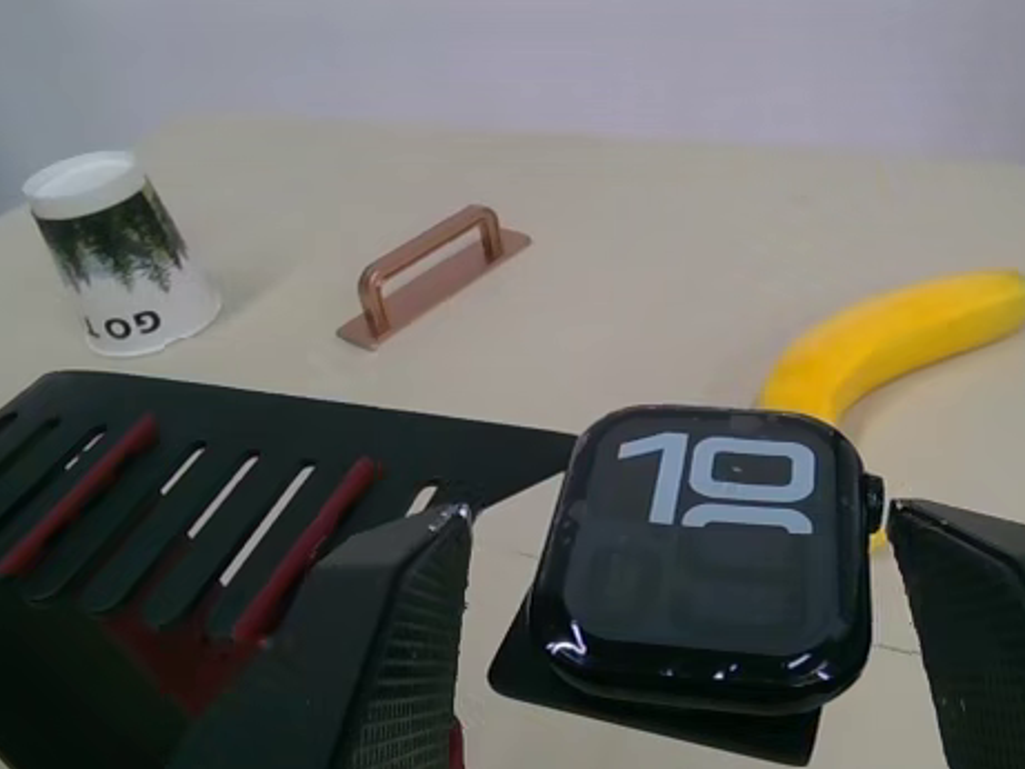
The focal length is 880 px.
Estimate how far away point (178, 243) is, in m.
0.49
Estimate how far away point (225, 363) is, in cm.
47.3
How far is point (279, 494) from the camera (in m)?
0.13
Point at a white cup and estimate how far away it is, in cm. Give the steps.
Pixel: (130, 272)
Edge pixels: (83, 156), (165, 346)
Apparent size = √((165 - 83)² + (346 - 156)²) = 207 px
Real size ≈ 10.8 cm
Depth = focal length × real size / apparent size = 880 × 10.8 / 207 = 45.9 cm
